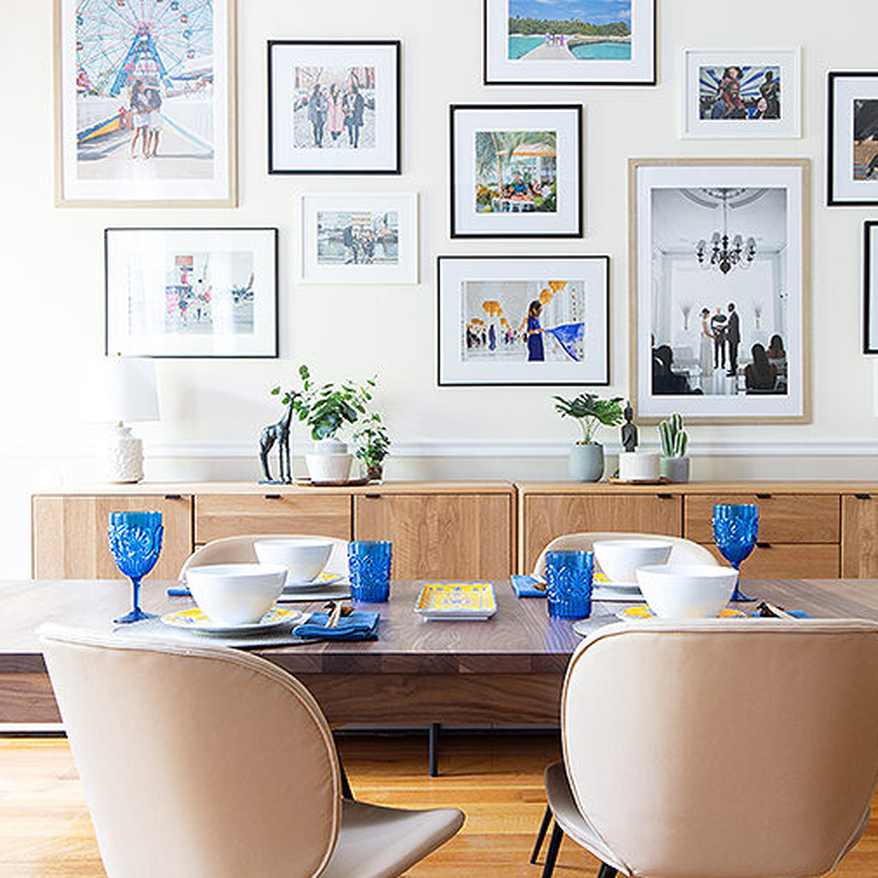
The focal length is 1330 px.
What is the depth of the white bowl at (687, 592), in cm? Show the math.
Endpoints: (637, 583), (736, 583)
Actual size ≈ 14.6 cm
Apparent size = 736 - 637 = 99 px
Depth = focal length * actual size / apparent size = 1330 * 14.6 / 99 = 196.1 cm
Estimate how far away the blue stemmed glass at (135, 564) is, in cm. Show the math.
Endpoints: (135, 512), (135, 623)
Actual size ≈ 18.5 cm
Apparent size = 623 - 512 = 111 px
Depth = focal length * actual size / apparent size = 1330 * 18.5 / 111 = 221.7 cm
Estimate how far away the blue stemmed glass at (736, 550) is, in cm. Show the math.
Endpoints: (734, 503), (734, 600)
Actual size ≈ 17.5 cm
Apparent size = 600 - 503 = 97 px
Depth = focal length * actual size / apparent size = 1330 * 17.5 / 97 = 239.9 cm
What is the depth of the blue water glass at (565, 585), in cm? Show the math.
Endpoints: (568, 549), (568, 621)
Actual size ≈ 11.6 cm
Apparent size = 621 - 549 = 72 px
Depth = focal length * actual size / apparent size = 1330 * 11.6 / 72 = 214.3 cm
